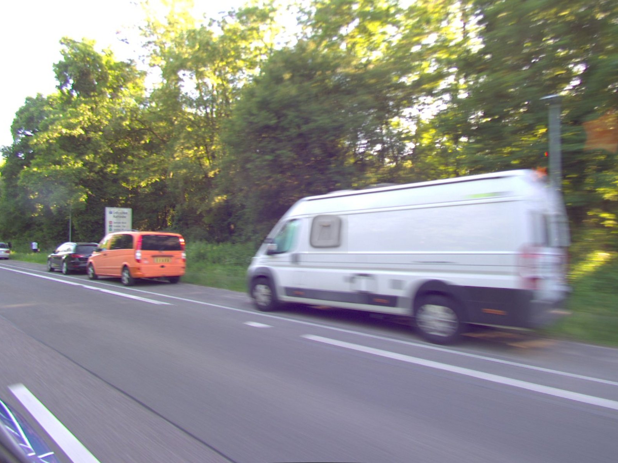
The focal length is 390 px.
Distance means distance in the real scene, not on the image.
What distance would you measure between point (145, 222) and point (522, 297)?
38.2 metres

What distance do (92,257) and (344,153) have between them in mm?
10761

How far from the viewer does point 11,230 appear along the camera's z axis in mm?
54840

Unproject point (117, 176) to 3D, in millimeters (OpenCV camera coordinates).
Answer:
(-19136, -5424, 39256)

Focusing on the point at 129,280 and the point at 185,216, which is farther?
the point at 185,216

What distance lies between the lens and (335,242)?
7.07m

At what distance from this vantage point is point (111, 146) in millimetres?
40698

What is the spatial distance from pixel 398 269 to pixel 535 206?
7.00 feet

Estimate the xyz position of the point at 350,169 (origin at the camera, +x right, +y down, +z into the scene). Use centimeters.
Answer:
(158, -227, 1455)

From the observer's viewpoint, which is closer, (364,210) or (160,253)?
(364,210)

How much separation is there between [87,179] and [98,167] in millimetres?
1751

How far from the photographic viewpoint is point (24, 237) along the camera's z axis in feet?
171

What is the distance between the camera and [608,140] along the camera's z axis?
31.4 feet

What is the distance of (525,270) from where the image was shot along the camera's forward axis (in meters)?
4.87

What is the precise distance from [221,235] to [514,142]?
88.3ft

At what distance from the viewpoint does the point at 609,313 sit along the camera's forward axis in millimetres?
6351

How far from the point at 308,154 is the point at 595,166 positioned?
9476mm

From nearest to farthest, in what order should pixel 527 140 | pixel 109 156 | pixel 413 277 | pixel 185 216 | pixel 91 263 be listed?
1. pixel 413 277
2. pixel 527 140
3. pixel 91 263
4. pixel 185 216
5. pixel 109 156

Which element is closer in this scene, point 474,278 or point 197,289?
point 474,278

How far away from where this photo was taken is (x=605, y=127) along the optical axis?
9738mm

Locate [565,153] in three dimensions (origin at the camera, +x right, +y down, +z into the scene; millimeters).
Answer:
(7318, -2156, 10760)

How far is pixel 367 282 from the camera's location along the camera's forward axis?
650 centimetres

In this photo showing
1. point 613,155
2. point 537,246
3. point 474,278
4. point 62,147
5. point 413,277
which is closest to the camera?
point 537,246
